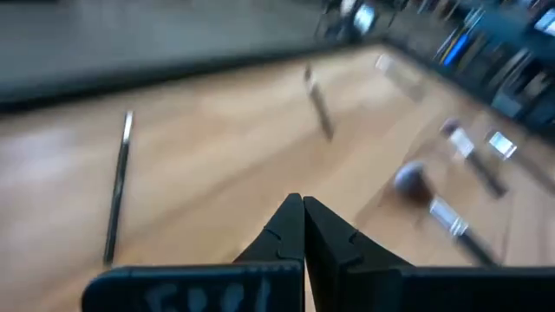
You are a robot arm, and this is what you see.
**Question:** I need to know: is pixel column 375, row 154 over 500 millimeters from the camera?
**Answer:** No.

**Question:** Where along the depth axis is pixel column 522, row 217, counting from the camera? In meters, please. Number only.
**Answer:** 0.304

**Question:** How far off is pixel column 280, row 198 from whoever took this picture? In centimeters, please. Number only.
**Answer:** 22.1

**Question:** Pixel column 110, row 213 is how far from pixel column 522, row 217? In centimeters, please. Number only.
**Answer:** 39.4

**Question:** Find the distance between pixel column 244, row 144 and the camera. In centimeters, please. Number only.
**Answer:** 24.9

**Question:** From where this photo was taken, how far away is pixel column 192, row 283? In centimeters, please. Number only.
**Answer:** 3.6

